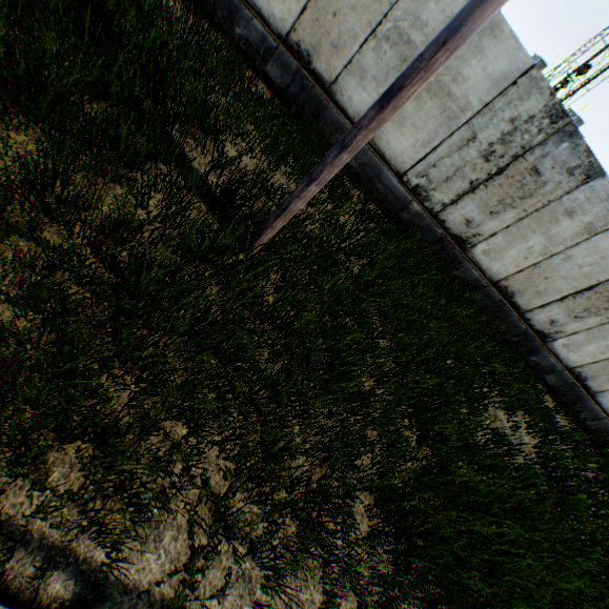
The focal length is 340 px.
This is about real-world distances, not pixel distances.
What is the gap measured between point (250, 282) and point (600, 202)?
7302 millimetres

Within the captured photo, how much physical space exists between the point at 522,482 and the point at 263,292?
637cm

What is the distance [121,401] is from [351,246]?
4873mm

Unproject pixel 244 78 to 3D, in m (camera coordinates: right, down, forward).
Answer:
(-1.19, -4.49, 6.60)

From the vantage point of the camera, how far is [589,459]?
331 inches

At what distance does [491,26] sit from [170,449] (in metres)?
7.78

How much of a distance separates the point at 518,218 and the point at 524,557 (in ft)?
20.8

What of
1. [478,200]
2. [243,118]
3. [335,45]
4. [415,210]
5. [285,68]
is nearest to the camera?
[243,118]

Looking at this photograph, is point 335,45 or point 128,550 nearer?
point 128,550

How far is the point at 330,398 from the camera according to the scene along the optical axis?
432 centimetres

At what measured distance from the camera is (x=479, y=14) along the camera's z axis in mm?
2422

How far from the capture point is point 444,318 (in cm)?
739

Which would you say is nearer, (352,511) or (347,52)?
(352,511)

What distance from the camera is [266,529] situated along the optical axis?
329cm

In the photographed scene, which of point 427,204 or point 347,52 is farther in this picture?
point 427,204

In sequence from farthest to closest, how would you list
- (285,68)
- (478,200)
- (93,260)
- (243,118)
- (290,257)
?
(478,200)
(285,68)
(243,118)
(290,257)
(93,260)

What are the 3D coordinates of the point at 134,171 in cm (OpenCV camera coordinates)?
(-210, -164, 416)

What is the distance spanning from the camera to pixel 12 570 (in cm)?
226

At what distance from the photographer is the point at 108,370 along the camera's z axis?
3.00 metres

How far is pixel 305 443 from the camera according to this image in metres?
3.86

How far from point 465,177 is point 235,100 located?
495 centimetres

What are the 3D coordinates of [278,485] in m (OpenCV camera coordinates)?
(-0.25, 1.76, 3.33)

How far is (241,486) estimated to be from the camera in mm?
3129
